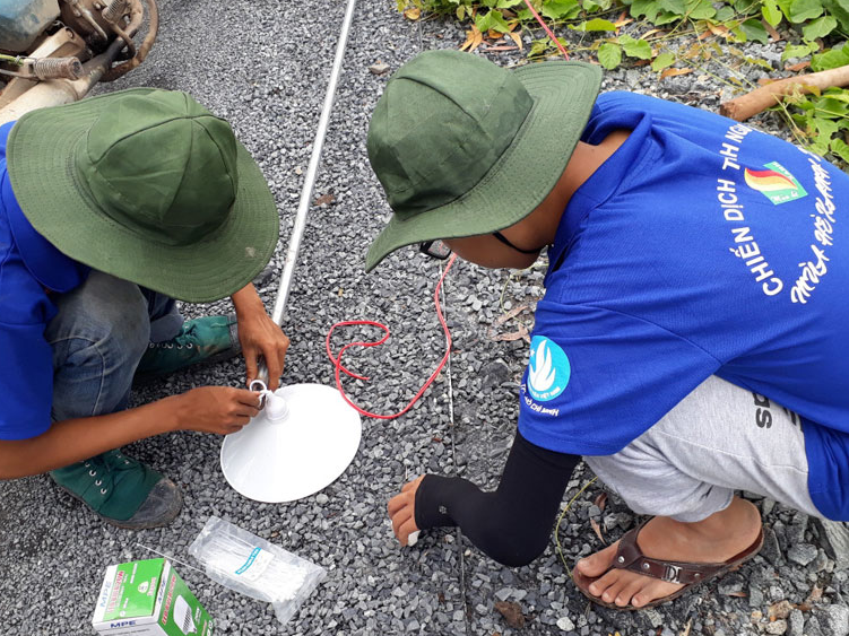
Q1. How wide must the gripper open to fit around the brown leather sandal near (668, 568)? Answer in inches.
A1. I'd estimate 4.5in.

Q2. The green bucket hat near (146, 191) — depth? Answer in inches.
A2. Around 40.8in.

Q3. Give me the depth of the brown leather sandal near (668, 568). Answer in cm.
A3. It's about 123.4cm away.

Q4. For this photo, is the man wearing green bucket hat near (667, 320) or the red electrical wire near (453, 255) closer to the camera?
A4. The man wearing green bucket hat is in front.

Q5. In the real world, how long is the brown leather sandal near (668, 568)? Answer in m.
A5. 0.274m end to end.

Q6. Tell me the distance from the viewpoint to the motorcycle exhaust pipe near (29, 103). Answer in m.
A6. It's 1.869m away.

